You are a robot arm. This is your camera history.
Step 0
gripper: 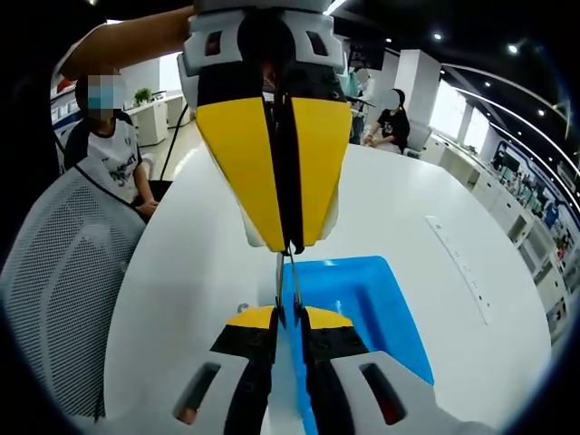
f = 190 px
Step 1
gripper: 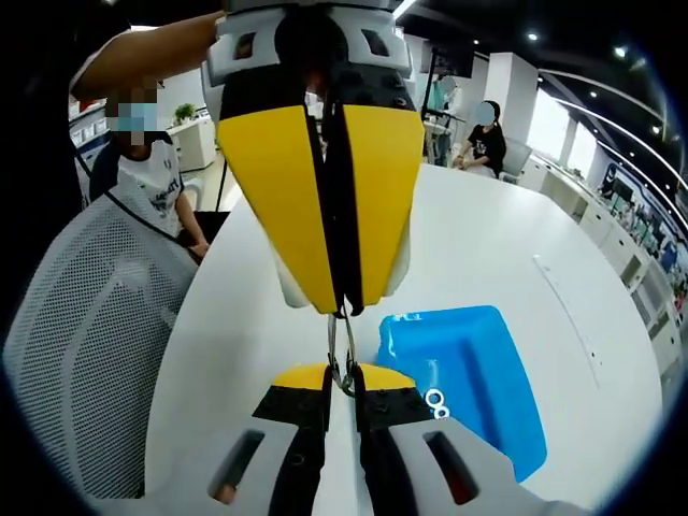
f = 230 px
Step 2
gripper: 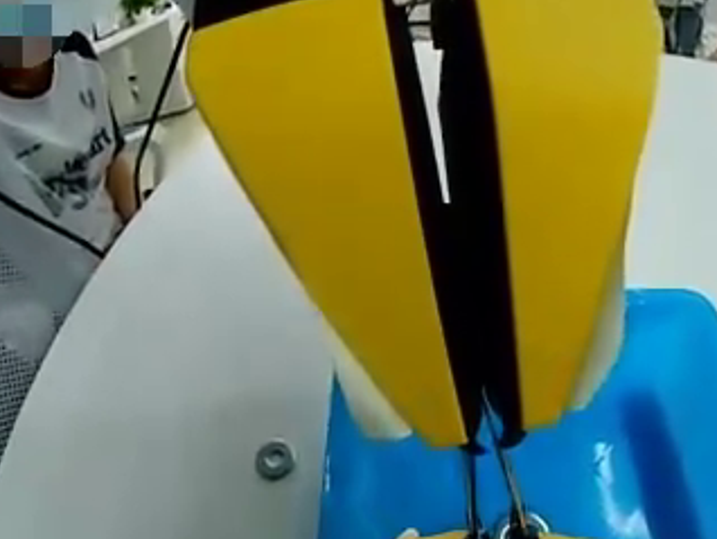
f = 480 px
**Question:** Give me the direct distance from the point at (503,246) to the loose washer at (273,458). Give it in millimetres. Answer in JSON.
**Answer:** {"result_mm": 155}

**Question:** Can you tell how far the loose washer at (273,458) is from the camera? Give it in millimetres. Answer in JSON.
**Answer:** {"result_mm": 173}

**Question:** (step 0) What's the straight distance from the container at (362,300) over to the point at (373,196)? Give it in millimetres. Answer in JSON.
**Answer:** {"result_mm": 271}

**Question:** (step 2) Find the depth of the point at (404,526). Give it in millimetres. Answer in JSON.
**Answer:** {"result_mm": 140}

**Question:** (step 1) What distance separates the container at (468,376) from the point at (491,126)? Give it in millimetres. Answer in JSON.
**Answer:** {"result_mm": 2130}

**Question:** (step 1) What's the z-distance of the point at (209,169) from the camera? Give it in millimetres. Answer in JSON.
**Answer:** {"result_mm": 2524}

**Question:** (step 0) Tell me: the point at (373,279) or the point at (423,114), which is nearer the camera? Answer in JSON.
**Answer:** {"result": "point at (373,279)"}

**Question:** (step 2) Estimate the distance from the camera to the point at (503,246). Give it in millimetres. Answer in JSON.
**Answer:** {"result_mm": 45}

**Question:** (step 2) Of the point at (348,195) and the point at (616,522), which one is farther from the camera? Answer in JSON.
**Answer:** {"result": "point at (616,522)"}

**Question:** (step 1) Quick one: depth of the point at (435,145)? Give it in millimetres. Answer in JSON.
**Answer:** {"result_mm": 1941}

